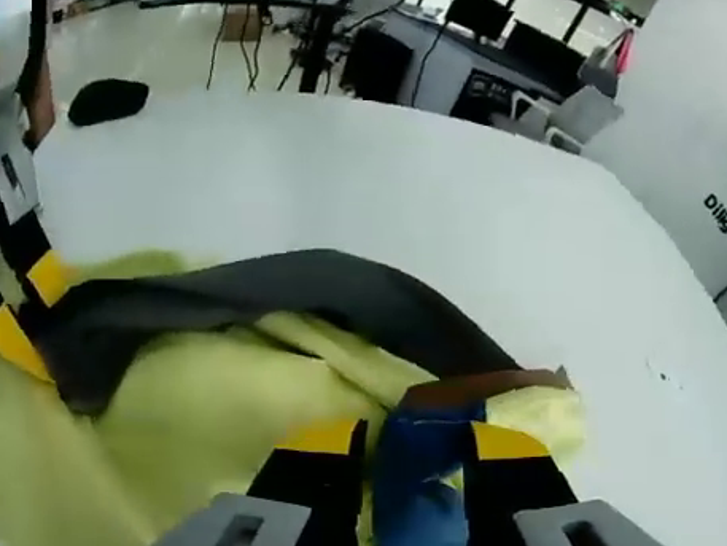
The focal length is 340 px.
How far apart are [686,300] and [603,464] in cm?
50.2

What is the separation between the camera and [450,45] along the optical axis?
65.38 inches

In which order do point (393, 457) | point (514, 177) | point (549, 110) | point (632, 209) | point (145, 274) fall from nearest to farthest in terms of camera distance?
point (393, 457), point (145, 274), point (514, 177), point (632, 209), point (549, 110)

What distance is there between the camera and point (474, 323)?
0.196 m

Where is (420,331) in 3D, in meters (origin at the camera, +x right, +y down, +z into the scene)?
(0.030, 0.032, 0.175)

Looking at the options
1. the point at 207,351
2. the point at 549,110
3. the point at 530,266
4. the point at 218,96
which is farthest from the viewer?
the point at 549,110

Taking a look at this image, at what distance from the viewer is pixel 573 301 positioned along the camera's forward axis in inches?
10.63

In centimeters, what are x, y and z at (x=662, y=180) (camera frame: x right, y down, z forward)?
(204.7, -65.4, 157.3)

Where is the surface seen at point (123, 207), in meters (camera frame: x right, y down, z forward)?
(-0.170, -0.044, 0.187)

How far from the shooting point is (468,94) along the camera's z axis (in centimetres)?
172.1

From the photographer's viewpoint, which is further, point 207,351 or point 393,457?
point 207,351

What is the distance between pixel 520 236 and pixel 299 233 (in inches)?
8.67

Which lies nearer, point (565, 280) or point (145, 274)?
point (145, 274)

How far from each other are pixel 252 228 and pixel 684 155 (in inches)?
102.86

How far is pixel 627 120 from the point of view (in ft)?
5.419

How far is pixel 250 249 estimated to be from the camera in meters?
0.201

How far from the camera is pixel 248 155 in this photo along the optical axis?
263mm

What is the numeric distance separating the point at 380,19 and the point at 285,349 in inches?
113.11

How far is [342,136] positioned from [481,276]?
0.201 meters

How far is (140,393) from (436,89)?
2.154 m

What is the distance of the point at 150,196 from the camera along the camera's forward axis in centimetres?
20.2

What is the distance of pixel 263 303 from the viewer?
0.153 metres
